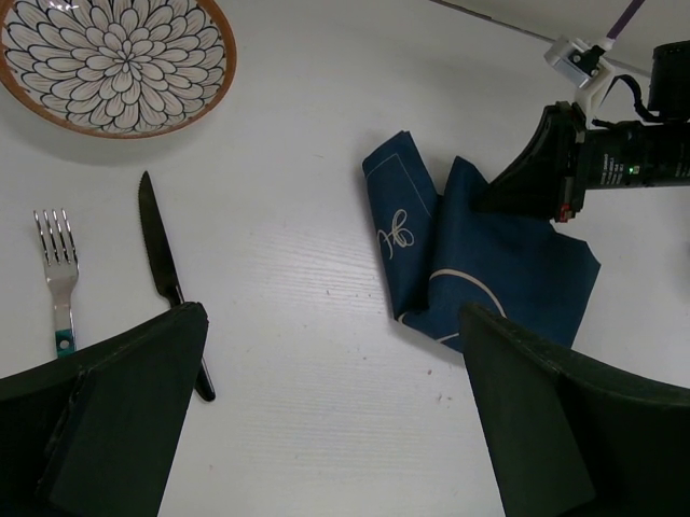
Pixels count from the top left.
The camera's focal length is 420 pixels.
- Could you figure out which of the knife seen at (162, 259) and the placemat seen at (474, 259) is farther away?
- The more distant is the placemat.
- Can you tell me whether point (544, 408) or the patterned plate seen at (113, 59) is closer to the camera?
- Going with point (544, 408).
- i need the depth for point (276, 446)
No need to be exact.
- Its depth is about 36 centimetres.
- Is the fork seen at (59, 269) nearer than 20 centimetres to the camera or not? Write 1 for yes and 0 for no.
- 0
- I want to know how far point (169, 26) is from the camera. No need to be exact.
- Around 42 centimetres.
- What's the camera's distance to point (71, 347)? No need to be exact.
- The depth is 33 centimetres.
